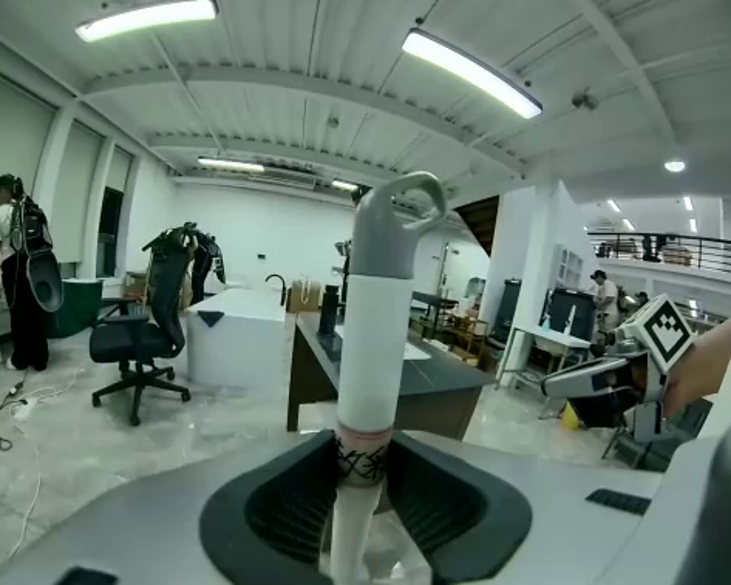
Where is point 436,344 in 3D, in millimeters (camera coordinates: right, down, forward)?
(1020, 738, 3201)

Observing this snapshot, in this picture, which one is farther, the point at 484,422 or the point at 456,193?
the point at 456,193

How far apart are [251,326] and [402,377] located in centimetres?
134.7

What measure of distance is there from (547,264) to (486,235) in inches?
87.85

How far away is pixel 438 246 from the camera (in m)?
5.316

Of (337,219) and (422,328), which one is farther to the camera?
(337,219)

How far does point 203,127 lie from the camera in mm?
2712

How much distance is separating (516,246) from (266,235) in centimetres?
460.6

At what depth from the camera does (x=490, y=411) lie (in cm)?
181.9

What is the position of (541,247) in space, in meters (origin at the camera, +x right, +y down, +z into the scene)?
(2.048, -0.567, 2.383)

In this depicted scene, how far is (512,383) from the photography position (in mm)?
2444

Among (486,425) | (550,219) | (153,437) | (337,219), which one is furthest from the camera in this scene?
(337,219)

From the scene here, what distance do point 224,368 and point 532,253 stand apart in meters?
3.373

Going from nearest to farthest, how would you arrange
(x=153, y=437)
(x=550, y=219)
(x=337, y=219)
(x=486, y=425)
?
(x=153, y=437) → (x=486, y=425) → (x=550, y=219) → (x=337, y=219)

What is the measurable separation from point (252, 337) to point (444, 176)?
3952 mm

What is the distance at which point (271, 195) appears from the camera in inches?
179.98

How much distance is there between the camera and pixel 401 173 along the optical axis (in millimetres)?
4050

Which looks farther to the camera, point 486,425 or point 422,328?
point 422,328

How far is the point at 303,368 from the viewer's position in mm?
1159

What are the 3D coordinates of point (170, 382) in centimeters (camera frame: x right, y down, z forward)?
(-148.9, 64.9, 137.4)

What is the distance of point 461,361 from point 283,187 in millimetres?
4867

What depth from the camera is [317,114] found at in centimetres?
262.0

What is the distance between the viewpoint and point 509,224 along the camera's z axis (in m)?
3.349
